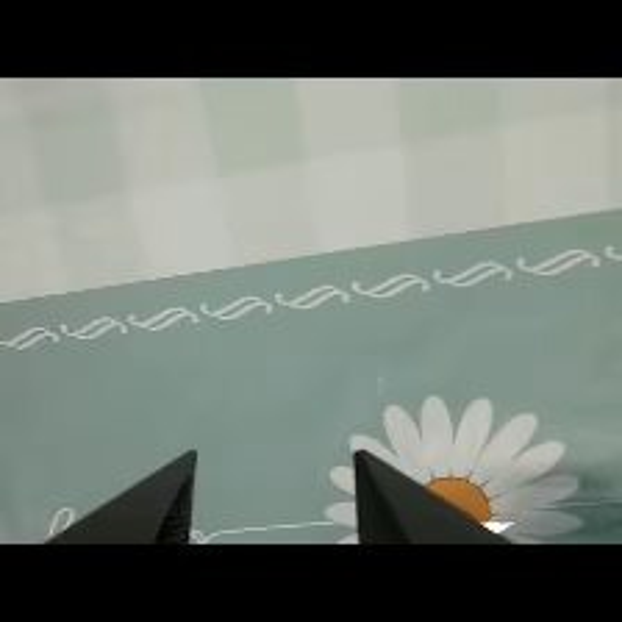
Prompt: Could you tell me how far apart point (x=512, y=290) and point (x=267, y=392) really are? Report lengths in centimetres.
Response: 13 centimetres

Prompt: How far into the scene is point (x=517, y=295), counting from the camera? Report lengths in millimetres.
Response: 301 millimetres

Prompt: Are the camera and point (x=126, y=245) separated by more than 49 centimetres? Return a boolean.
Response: False

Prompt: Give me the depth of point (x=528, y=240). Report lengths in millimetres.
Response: 293 millimetres

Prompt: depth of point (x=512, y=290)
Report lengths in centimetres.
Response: 30 centimetres

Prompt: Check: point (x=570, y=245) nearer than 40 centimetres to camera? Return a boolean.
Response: True

